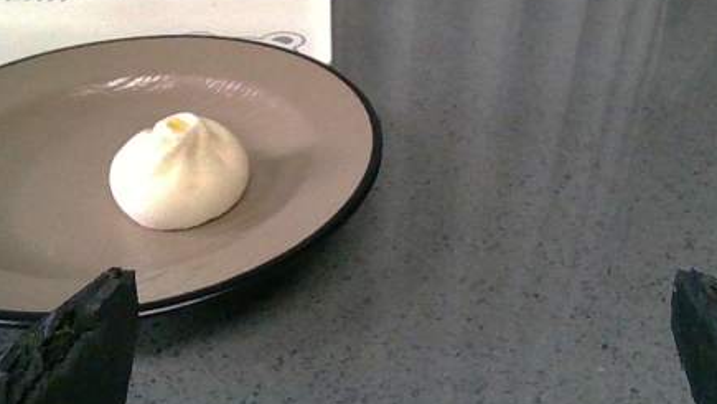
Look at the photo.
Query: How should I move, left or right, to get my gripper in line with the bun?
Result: I'd say left.
